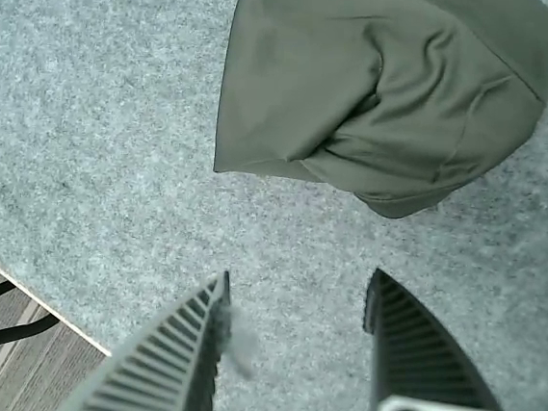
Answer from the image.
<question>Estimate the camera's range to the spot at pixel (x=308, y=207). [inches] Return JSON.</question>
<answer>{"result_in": 10.5}</answer>
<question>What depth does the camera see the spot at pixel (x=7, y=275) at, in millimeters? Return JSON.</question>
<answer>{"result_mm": 296}</answer>
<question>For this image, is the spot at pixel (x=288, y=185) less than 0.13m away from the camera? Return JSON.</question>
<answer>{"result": false}</answer>
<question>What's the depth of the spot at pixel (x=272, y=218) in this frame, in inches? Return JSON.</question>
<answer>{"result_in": 10.6}</answer>
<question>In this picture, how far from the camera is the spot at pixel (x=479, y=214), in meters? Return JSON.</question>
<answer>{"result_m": 0.252}</answer>
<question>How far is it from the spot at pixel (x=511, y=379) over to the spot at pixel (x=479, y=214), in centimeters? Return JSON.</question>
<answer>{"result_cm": 9.6}</answer>
